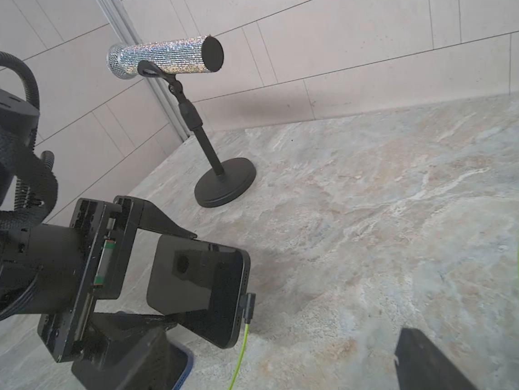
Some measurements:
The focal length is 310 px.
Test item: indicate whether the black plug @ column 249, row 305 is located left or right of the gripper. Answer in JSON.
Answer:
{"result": "left"}
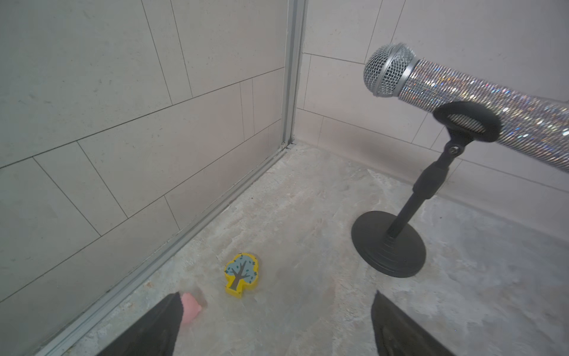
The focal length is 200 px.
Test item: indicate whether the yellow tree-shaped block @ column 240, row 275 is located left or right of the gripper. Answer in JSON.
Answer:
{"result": "left"}
